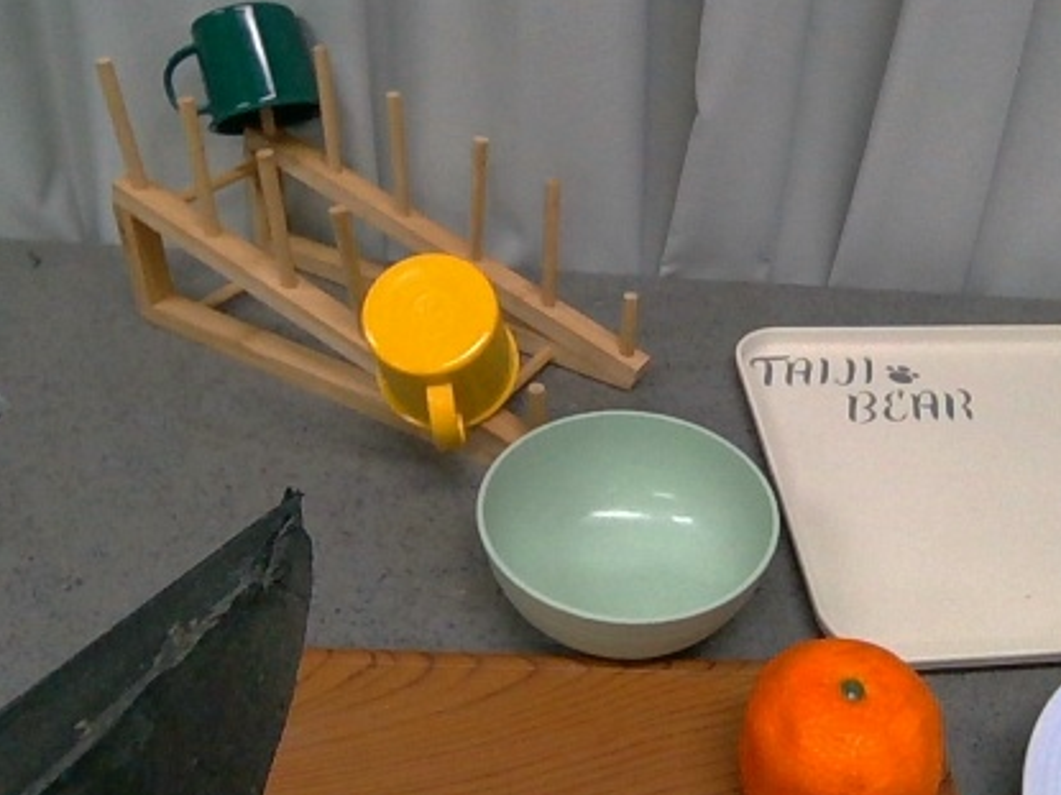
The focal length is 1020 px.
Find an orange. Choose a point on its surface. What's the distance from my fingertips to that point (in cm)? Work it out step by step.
Where the fingertips would meet: pixel (736, 544), depth ≈ 10.2 cm
Orange: pixel (842, 747), depth ≈ 34.1 cm
Forward = object depth - fingertip depth = 34.1 - 10.2 = 23.9 cm
Right of the fingertips ≈ 6.0 cm
Down from the fingertips ≈ 11.2 cm
Straight-line distance = √(forward² + right² + down²) = √(23.9² + 6.0² + 11.2²) = 27.1 cm
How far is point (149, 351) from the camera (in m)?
0.638
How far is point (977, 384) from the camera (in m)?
0.664
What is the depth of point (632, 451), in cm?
51.7
